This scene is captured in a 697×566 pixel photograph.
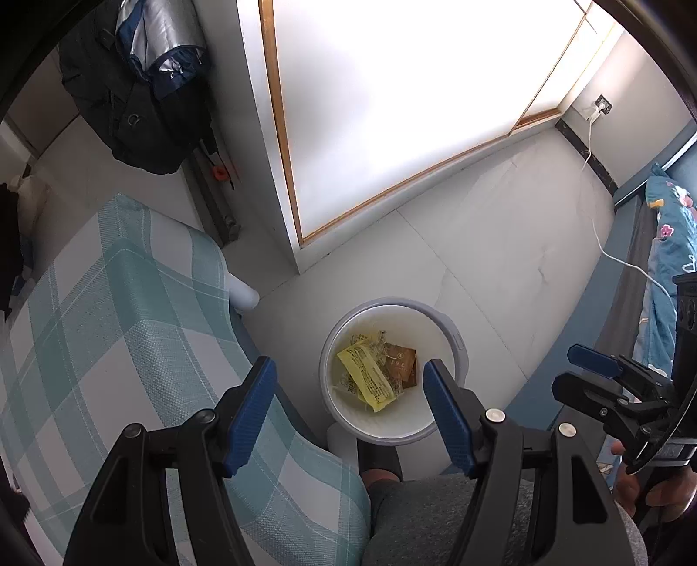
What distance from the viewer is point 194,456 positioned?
0.053m

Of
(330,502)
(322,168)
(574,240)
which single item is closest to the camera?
(330,502)

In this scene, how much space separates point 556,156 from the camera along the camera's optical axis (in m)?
0.824

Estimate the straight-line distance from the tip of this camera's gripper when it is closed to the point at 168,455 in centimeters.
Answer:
9.2

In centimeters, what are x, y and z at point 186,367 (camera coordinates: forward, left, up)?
(17.9, 12.6, -5.5)

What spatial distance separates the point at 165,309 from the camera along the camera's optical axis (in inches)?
7.46

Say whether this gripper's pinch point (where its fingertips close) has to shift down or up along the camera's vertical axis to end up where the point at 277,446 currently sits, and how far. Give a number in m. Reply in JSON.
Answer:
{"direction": "down", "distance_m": 0.101}

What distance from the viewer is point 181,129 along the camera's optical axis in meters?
0.260

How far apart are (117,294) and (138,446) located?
0.665ft

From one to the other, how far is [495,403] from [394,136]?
0.613 meters

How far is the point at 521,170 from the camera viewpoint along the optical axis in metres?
0.757

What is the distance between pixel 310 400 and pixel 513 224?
2.441ft

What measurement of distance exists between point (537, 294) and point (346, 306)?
1.785 ft

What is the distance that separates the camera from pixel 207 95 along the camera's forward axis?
0.823 ft

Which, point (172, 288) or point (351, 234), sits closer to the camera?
point (172, 288)

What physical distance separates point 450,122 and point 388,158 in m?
0.167

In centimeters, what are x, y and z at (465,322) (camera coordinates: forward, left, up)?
(59.3, -27.8, -6.0)

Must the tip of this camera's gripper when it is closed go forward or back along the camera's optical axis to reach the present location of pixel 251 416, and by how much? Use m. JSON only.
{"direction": "back", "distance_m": 0.050}

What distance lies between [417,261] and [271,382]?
56.1cm

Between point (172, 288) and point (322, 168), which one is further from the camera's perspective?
point (322, 168)

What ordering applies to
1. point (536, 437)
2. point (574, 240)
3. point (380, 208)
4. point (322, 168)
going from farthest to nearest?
1. point (574, 240)
2. point (380, 208)
3. point (322, 168)
4. point (536, 437)

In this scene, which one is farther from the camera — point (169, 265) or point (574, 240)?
point (574, 240)

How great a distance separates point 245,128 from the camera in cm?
24.3

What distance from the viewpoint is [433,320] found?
0.374 m

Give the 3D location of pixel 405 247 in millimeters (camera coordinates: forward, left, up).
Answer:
(625, -138, 118)

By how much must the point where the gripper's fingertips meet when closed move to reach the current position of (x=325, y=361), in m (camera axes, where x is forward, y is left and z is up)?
(0.223, 0.030, -0.051)

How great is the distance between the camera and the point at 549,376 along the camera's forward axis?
0.459m
